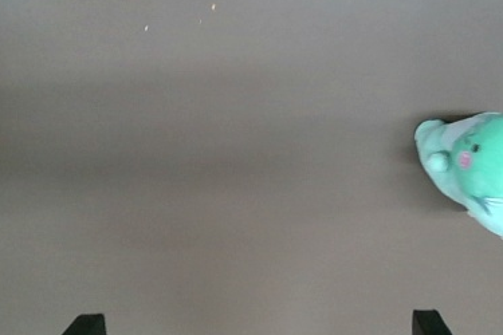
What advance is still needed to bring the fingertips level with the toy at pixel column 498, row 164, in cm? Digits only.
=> 29.7
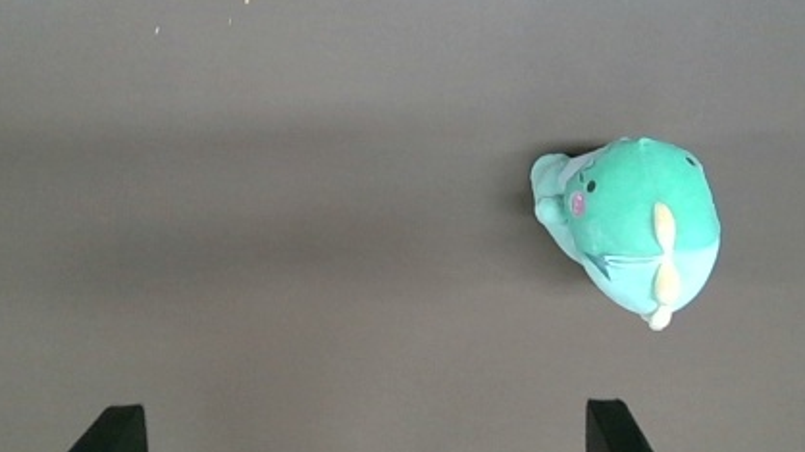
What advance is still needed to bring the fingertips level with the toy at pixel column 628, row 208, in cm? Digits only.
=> 30.4
